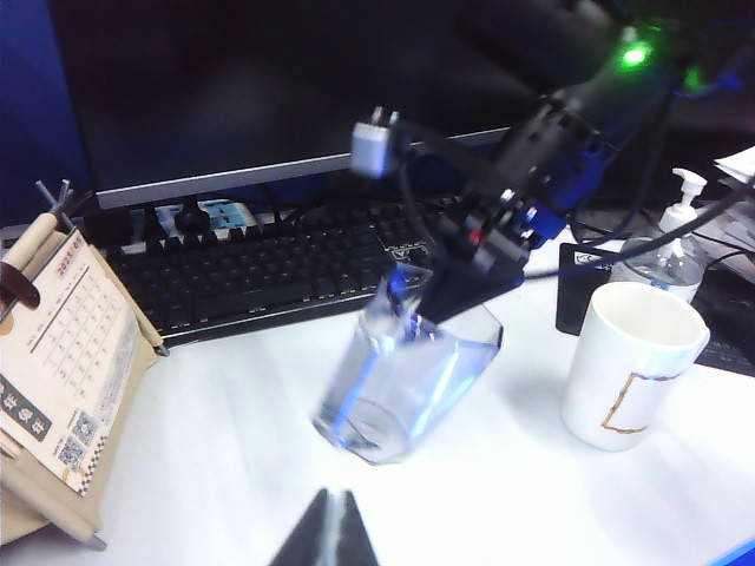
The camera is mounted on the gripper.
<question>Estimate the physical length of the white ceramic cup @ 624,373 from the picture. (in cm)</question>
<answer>Around 14 cm long.</answer>
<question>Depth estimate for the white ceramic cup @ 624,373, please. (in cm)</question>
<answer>I'd estimate 40 cm.</answer>
